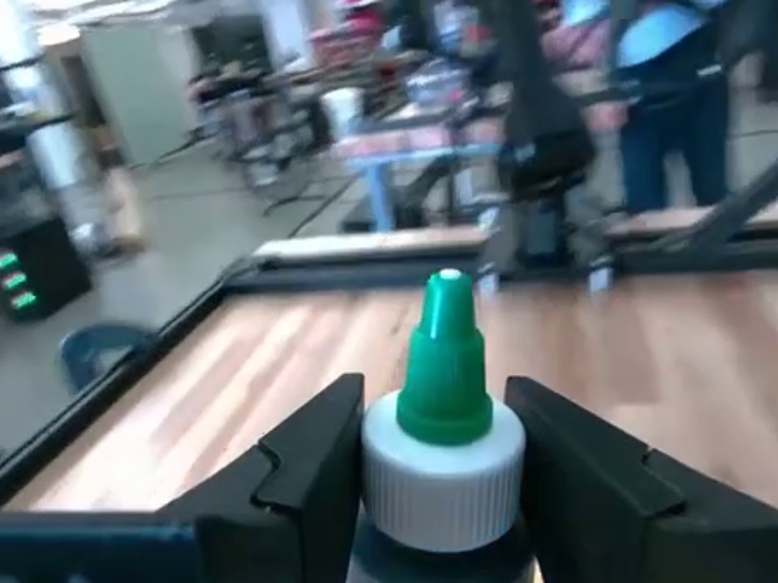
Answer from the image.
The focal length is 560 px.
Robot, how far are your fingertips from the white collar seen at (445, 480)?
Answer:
around 1.2 inches
